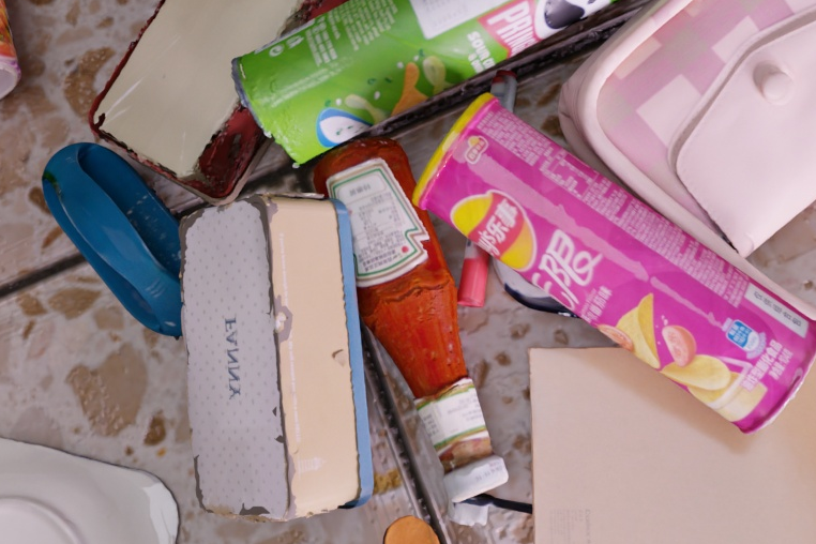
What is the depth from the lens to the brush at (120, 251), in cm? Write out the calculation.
Edges: (45, 167), (180, 335)
Physical size parallel to the image plane ≈ 12.6 cm
Size in pixels = √((180 - 45)² + (335 - 167)²) = 216 px
Focal length ≈ 980 px
Distance = focal length · physical size / size in pixels = 980 · 12.6 / 216 = 57.2 cm
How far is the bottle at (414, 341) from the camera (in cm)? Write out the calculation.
Edges: (349, 143), (478, 493)
Physical size parallel to the image plane ≈ 21.0 cm
Size in pixels = √((478 - 349)² + (493 - 143)²) = 373 px
Distance = focal length · physical size / size in pixels = 980 · 21.0 / 373 = 55.2 cm
